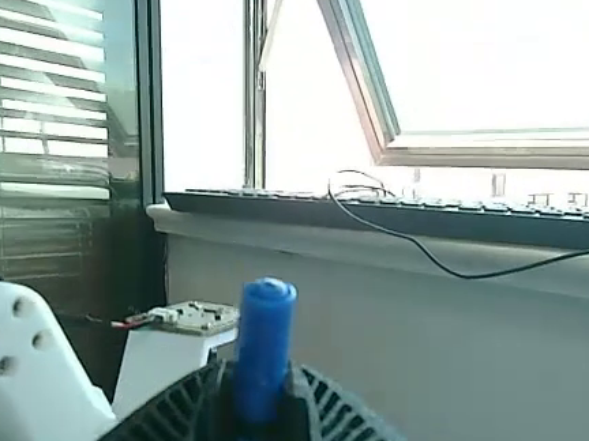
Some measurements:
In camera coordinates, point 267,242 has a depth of 60 centimeters.
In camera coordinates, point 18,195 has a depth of 73 centimeters.
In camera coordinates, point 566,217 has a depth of 41 centimeters.
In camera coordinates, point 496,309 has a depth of 46 centimeters.
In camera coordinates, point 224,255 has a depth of 67 centimeters.
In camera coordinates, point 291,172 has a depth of 100 centimeters.
